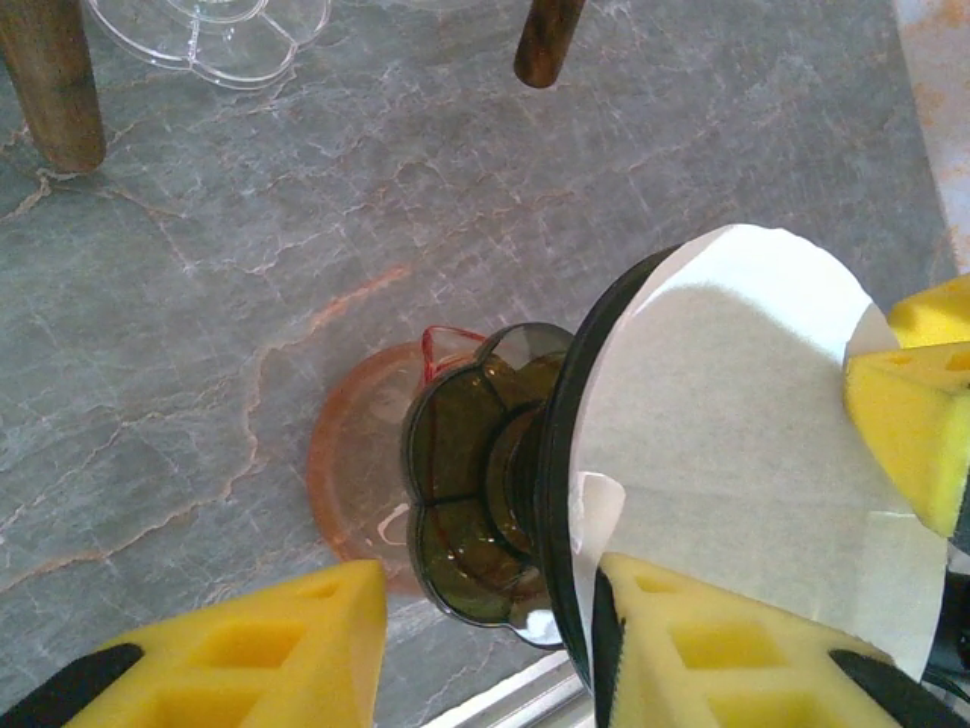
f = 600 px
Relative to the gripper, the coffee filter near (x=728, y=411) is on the right.
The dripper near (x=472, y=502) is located 7.4 centimetres from the end effector's fingertips.
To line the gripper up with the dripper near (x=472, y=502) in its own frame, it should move 0.4 centimetres left and 3.5 centimetres down.
